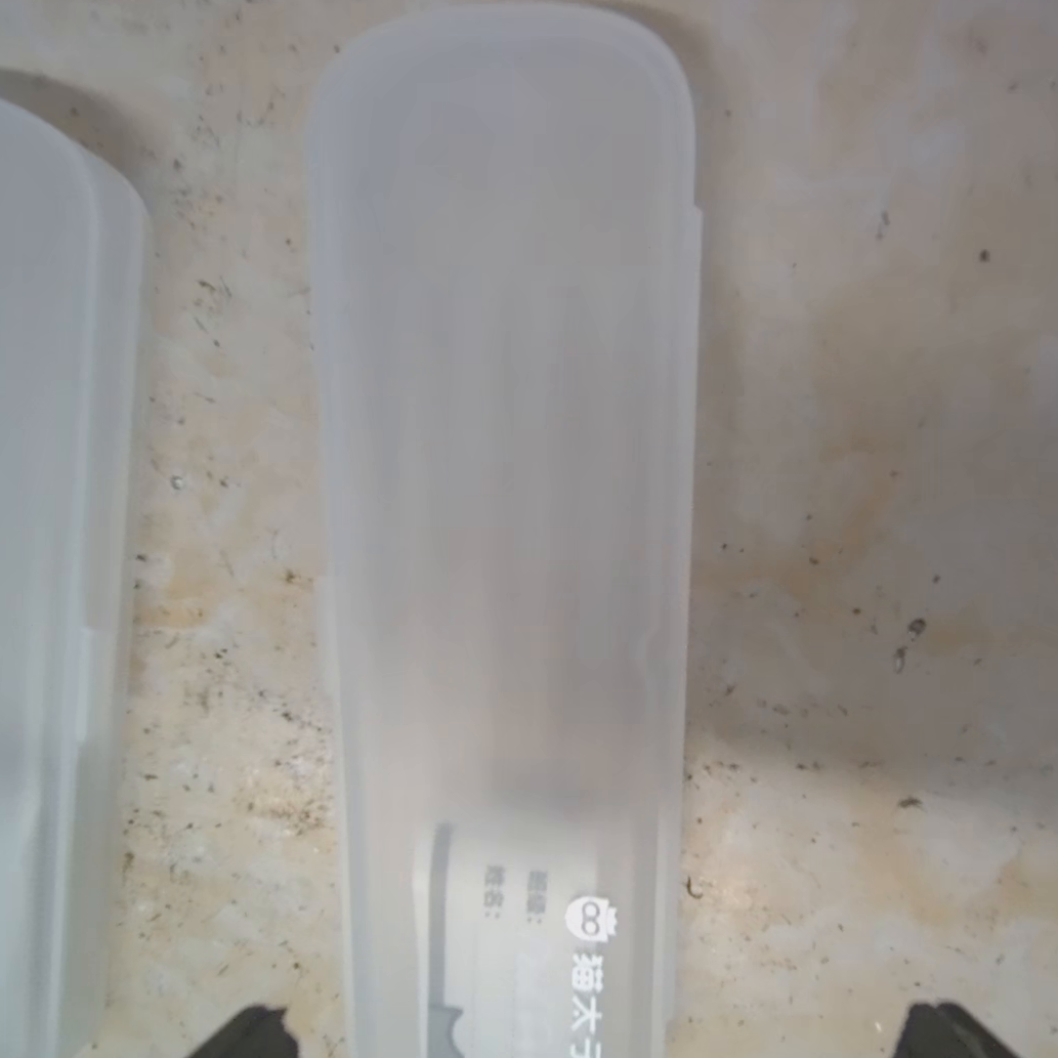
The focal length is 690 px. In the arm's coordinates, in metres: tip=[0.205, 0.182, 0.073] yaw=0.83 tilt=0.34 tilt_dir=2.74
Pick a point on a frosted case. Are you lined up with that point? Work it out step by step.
Frosted case: at (500, 152)
Where the gripper would land: (636, 818)
Gap right in the picture ≈ -0.029 m
Gap up in the picture ≈ 0.129 m
Picture right, in the arm's axes = (cos(yaw), sin(yaw)) = (cos(0.83), sin(0.83)) = (0.675, 0.738)
Picture up, in the arm's axes = (-sin(yaw), cos(yaw)) = (-0.738, 0.675)
Move = gap right * picture right + gap up * picture up = -0.029 * (0.675, 0.738) + 0.129 * (-0.738, 0.675) = (-0.115, 0.066) m
Goal = tip + move = (0.205, 0.182) + (-0.115, 0.066) = (0.090, 0.248) m
Distance to move = sqrt((-0.115)^2 + 0.066^2) = 0.133 m
Lined up (within 0.02 m)? 0.133 >= 0.02, so no
